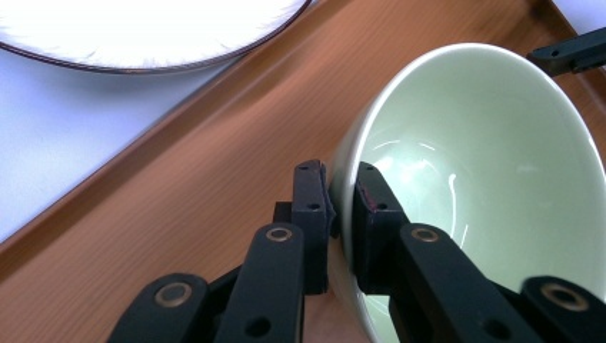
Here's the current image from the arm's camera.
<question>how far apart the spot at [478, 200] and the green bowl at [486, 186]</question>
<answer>1.0 cm</answer>
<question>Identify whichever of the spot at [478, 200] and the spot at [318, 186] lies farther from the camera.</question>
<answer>The spot at [478, 200]</answer>
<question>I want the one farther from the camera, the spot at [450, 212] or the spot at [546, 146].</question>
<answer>The spot at [450, 212]</answer>
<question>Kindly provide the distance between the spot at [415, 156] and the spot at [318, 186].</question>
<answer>11.6 cm</answer>
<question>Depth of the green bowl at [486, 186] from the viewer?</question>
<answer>19.1 cm</answer>
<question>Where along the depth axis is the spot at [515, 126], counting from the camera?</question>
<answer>17.0 cm</answer>
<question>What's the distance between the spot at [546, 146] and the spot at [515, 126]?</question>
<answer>1.9 cm</answer>
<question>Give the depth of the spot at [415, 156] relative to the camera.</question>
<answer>19.0 cm</answer>
